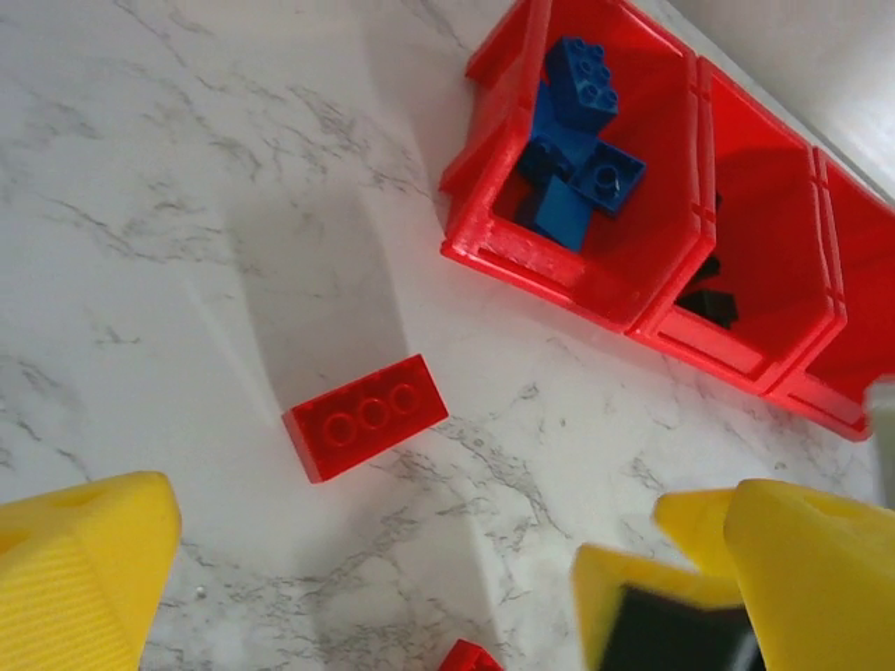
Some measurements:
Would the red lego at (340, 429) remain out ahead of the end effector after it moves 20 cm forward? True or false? False
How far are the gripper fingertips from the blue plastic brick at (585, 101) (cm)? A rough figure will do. Approximately 28 cm
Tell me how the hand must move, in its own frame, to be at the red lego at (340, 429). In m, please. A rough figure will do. Left: 0.05 m, down: 0.07 m and forward: 0.10 m
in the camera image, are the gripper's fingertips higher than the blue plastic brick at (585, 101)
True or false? False
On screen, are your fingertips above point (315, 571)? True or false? True
